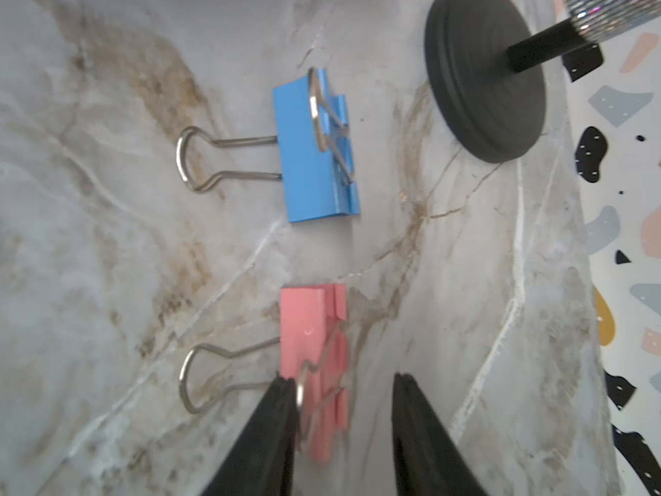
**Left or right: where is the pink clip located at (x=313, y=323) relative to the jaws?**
Left.

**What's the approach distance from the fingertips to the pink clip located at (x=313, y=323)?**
24 millimeters.

